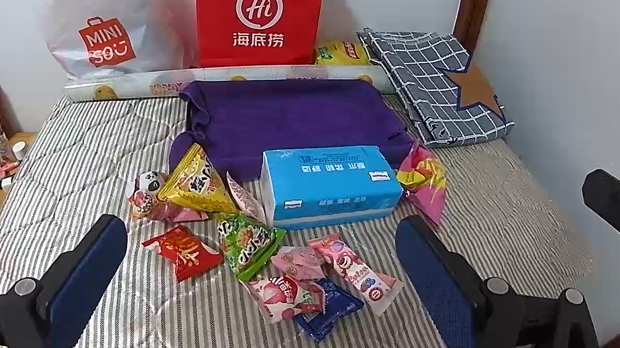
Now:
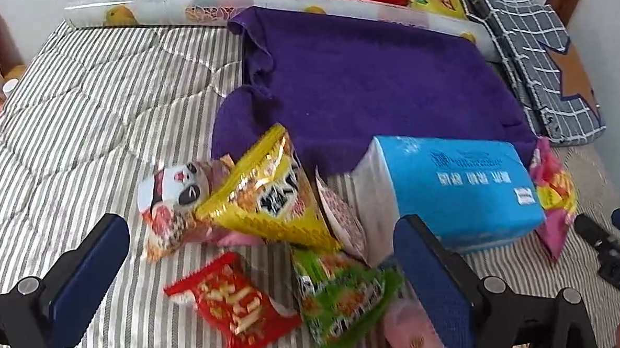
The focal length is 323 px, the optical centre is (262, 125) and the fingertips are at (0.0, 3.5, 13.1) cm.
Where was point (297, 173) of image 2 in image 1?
[209, 169]
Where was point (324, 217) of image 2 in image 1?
[230, 195]
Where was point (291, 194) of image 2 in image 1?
[206, 179]
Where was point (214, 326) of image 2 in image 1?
[169, 256]
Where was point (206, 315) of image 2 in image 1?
[164, 252]
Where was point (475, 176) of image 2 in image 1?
[332, 166]
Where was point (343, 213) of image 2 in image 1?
[242, 194]
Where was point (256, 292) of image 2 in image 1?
[193, 238]
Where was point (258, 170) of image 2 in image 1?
[188, 169]
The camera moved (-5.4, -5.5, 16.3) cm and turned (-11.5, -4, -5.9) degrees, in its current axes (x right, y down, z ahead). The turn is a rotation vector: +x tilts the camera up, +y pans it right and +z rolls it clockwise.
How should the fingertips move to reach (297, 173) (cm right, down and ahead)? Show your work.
Same point in image 1: (209, 169)
Lens distortion: small
With the camera's turn undone = (209, 169) rotated by (11.5, 4, 5.9) degrees = (231, 99)
Shift in y = 99 - 173 = -74 px
Pixels from centre = 99 - 125 = -26 px
Depth = (focal length * move down - pixels from centre * move ahead) / shift = (323 * (-5.5) - (-26) * 16.3) / (-74) = (-1776.5 - (-423.8)) / (-74) = -1352.7 / (-74) = 18.3 cm
Right of the camera = (x - centre x) * depth / focal length = (297 - 262) * 18.3 / 323 = 2.0 cm
Down from the camera = (y - centre y) * depth / focal length = (173 - 125) * 18.3 / 323 = 2.7 cm
Offset = (right, down, depth) - fingertips = (2.0, 2.7, 18.3) - (0.0, 3.5, 13.1) = (2.0, -0.8, 5.2) cm
Is that point where the fingertips would close? no
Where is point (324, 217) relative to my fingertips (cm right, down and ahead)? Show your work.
Same point in image 1: (230, 195)
Lens distortion: small
With the camera's turn undone = (230, 195) rotated by (11.5, 4, 5.9) degrees = (250, 127)
Shift in y = 127 - 217 = -90 px
Pixels from centre = 127 - 125 = 2 px
Depth = (focal length * move down - pixels from centre * move ahead) / shift = (323 * (-5.5) - 2 * 16.3) / (-90) = (-1776.5 - 32.6) / (-90) = -1809.1 / (-90) = 20.1 cm
Right of the camera ≈ 4.0 cm
Down from the camera ≈ 5.9 cm
Offset = (right, down, depth) - fingertips = (4.0, 5.9, 20.1) - (0.0, 3.5, 13.1) = (4.0, 2.4, 7.0) cm
Is that point where the fingertips would close? no
